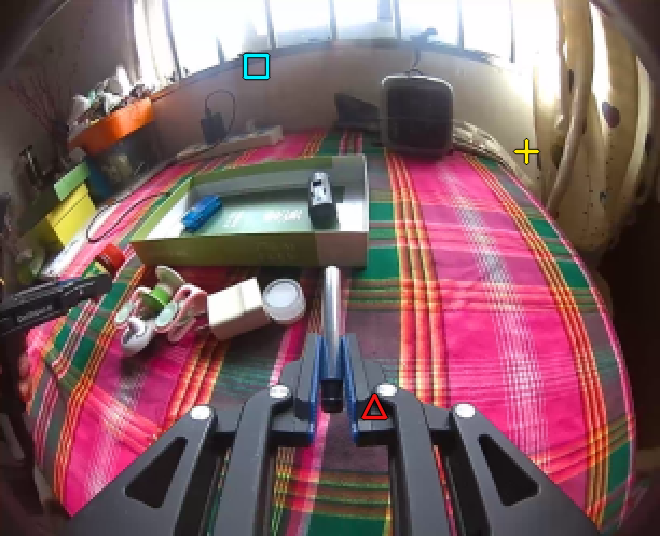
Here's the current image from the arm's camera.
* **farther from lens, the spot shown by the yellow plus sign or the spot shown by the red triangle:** the spot shown by the yellow plus sign
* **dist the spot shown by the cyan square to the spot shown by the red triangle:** 65.7 cm
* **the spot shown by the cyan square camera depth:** 42.0 cm
